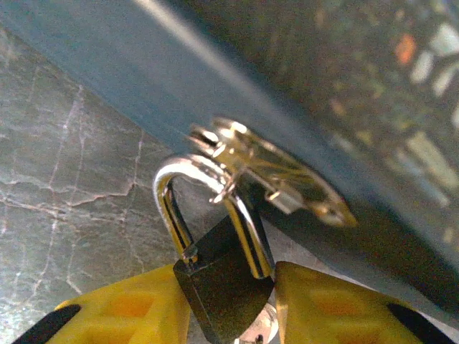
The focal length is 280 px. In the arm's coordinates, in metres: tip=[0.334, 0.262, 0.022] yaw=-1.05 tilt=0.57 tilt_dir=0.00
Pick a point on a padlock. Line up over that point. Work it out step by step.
Padlock: at (222, 271)
Where the gripper would land: (233, 275)
Gap right in the picture: about -0.009 m
Gap up in the picture: about 0.007 m
Picture right, in the arm's axes = (cos(yaw), sin(yaw)) = (cos(-1.05), sin(-1.05)) = (0.498, -0.867)
Picture up, in the arm's axes = (-sin(yaw), cos(yaw)) = (0.867, 0.498)
Move = gap right * picture right + gap up * picture up = -0.009 * (0.498, -0.867) + 0.007 * (0.867, 0.498) = (0.002, 0.011) m
Goal = tip + move = (0.334, 0.262) + (0.002, 0.011) = (0.336, 0.273) m
Length of the move = sqrt(0.002^2 + 0.011^2) = 0.011 m
Lined up before the move (within 0.02 m)? 0.011 < 0.02, so yes
